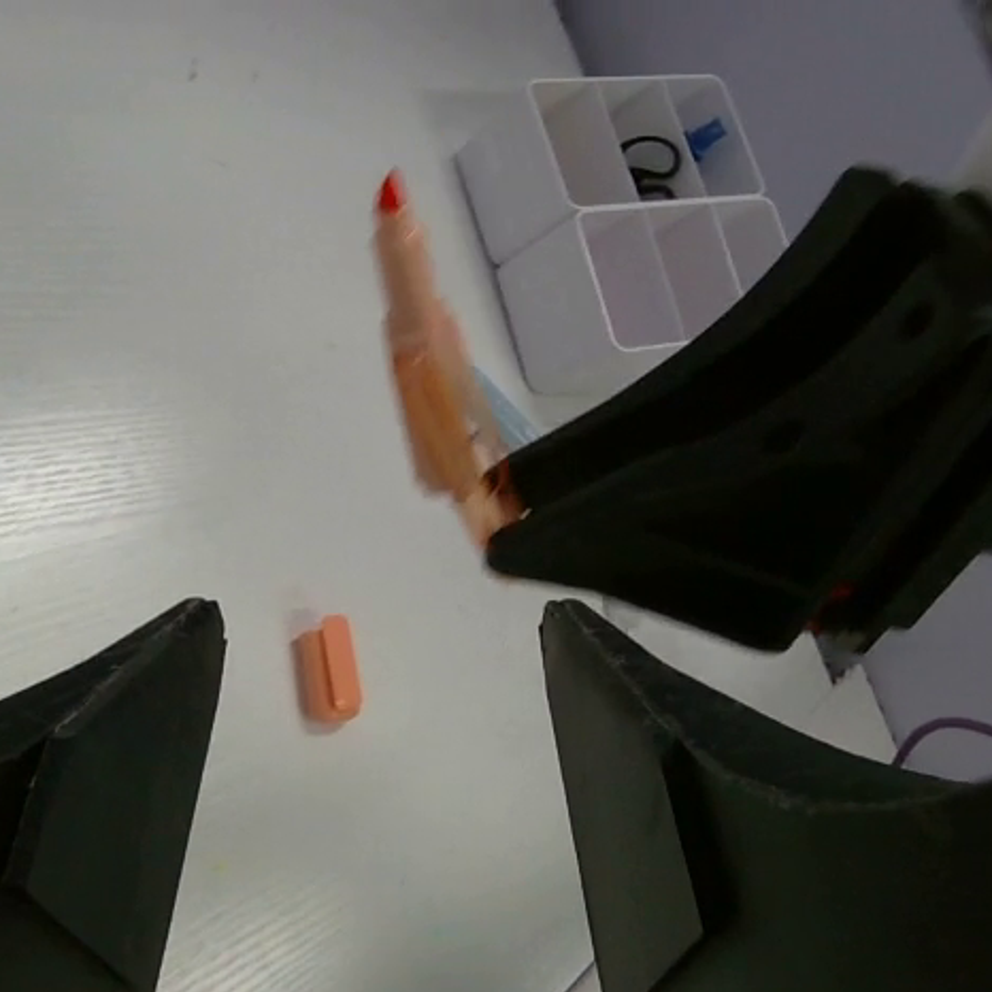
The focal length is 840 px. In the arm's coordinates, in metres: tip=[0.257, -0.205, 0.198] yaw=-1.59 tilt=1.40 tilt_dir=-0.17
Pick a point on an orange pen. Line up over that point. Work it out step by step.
Orange pen: pixel (445, 416)
Where the gripper would land: (35, 760)
Offset right in the picture ≈ 0.023 m
Offset up in the picture ≈ 0.054 m
Picture right, in the arm's axes = (cos(yaw), sin(yaw)) = (cos(-1.59), sin(-1.59)) = (-0.019, -1.000)
Picture up, in the arm's axes = (-sin(yaw), cos(yaw)) = (1.000, -0.019)
Move = offset right * picture right + offset up * picture up = 0.023 * (-0.019, -1.000) + 0.054 * (1.000, -0.019) = (0.054, -0.024) m
Target = tip + move = (0.257, -0.205) + (0.054, -0.024) = (0.311, -0.229) m
Length of the move = sqrt(0.054^2 + (-0.024)^2) = 0.059 m
Already lined up (within 0.02 m)? 0.059 >= 0.02, so no
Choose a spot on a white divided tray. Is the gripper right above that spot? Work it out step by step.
White divided tray: pixel (546, 164)
Where the gripper would land: (35, 760)
Offset right in the picture ≈ 0.212 m
Offset up in the picture ≈ 0.371 m
Picture right, in the arm's axes = (cos(yaw), sin(yaw)) = (cos(-1.59), sin(-1.59)) = (-0.019, -1.000)
Picture up, in the arm's axes = (-sin(yaw), cos(yaw)) = (1.000, -0.019)
Move = offset right * picture right + offset up * picture up = 0.212 * (-0.019, -1.000) + 0.371 * (1.000, -0.019) = (0.367, -0.219) m
Target = tip + move = (0.257, -0.205) + (0.367, -0.219) = (0.624, -0.424) m
Length of the move = sqrt(0.367^2 + (-0.219)^2) = 0.427 m
Lined up (within 0.02 m)? 0.427 >= 0.02, so no
